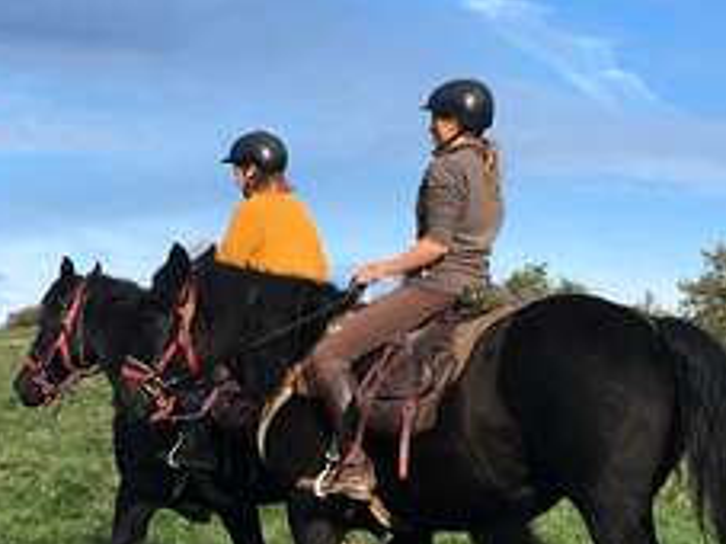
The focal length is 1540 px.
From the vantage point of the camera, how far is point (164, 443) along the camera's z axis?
10.7 m

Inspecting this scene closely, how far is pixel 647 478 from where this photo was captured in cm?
847

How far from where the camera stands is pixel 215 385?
10.2m

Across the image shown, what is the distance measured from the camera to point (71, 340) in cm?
1083

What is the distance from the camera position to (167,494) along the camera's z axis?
35.6ft

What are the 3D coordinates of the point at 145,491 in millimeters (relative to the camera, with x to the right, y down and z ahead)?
(-1549, 1560, 10840)

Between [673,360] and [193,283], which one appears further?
[193,283]

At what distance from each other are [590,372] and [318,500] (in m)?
2.05

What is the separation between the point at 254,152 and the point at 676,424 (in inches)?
138

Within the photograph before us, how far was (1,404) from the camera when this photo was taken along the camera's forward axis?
34983 millimetres

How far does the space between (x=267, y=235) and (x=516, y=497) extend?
252 cm

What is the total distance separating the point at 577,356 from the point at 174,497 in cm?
361

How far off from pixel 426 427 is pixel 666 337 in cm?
150

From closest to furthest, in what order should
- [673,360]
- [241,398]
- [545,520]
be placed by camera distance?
1. [673,360]
2. [241,398]
3. [545,520]

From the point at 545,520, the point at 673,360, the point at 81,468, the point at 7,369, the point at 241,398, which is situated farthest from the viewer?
the point at 7,369

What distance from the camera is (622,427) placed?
840 cm

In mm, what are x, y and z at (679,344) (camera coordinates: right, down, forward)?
(1728, 400, 8564)

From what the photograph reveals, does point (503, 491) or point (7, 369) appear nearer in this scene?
point (503, 491)

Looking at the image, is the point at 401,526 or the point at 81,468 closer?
the point at 401,526

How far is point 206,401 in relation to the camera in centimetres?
1015

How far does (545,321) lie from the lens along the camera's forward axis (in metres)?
8.82

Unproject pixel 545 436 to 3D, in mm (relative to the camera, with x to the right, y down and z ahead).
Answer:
(1015, 924, 8658)

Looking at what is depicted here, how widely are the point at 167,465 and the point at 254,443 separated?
0.76m
